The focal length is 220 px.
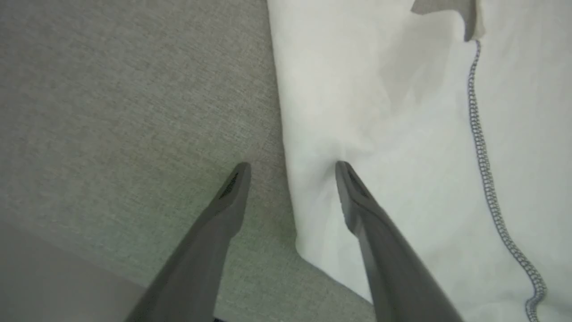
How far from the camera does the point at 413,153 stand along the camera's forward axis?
14.0 cm

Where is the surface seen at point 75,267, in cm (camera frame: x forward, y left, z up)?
(11.8, 12.0, -6.5)

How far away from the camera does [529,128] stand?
0.488 feet

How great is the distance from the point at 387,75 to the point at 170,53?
128 mm

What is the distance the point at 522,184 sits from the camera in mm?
145

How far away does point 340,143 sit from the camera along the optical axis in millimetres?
129

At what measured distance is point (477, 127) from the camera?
0.142 meters

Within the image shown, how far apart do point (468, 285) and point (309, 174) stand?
0.424ft

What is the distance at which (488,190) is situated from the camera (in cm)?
14.1

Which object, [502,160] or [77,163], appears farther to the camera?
[502,160]

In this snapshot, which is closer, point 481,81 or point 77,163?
point 77,163

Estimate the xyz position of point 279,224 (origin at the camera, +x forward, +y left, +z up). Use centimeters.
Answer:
(13.2, 0.3, -4.3)

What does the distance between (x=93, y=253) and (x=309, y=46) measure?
16.6cm

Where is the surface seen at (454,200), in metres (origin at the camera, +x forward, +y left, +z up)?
(0.141, -0.111, -0.031)

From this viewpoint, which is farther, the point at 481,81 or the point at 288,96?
the point at 481,81

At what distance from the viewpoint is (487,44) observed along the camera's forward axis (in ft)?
0.478

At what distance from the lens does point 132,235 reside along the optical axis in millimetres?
118

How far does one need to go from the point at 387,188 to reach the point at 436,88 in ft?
0.230

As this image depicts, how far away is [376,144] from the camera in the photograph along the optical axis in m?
0.134

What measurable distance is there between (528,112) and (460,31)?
0.080 metres
